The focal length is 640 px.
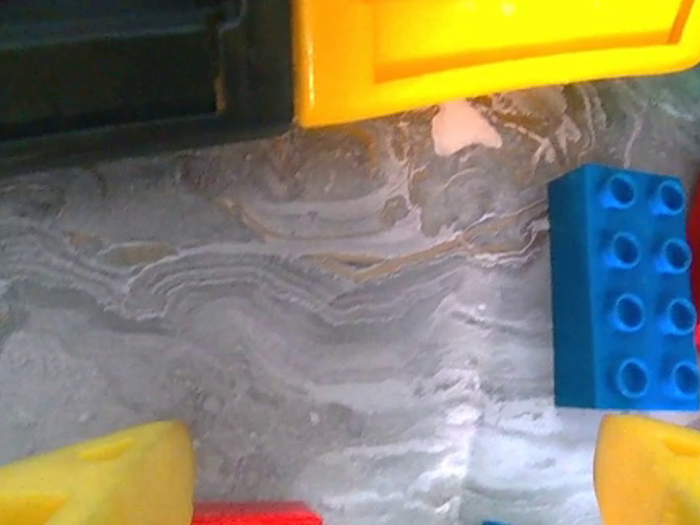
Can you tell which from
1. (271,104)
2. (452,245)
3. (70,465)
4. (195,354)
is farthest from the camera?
(452,245)

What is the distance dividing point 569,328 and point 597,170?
4.3cm

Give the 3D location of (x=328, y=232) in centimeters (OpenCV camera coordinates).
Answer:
(-0.6, -0.8, 16.5)

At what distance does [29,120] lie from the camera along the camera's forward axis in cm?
11.8

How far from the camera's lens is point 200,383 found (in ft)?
0.497

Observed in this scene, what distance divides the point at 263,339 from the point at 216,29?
0.242ft

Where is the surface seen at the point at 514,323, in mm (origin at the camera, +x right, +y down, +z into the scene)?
(45, 17, 174)

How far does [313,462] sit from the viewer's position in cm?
15.5

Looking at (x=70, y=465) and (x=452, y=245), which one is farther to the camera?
(x=452, y=245)

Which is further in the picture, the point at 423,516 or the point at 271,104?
the point at 423,516

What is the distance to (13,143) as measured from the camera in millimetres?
119

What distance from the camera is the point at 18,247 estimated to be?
147 mm

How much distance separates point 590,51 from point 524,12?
0.024 meters

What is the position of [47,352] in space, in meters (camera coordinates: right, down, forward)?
(-0.066, 0.020, 0.145)

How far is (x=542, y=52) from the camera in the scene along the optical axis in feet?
0.490

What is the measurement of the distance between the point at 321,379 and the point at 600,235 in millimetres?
81

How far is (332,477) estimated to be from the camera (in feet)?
0.510

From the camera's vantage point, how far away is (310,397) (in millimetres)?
157

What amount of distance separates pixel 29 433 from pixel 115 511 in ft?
0.265

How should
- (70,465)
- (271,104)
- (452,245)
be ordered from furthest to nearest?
(452,245) > (271,104) > (70,465)

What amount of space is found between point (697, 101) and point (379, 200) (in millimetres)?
121

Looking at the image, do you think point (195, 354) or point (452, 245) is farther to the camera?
point (452, 245)

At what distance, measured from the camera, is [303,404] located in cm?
15.7
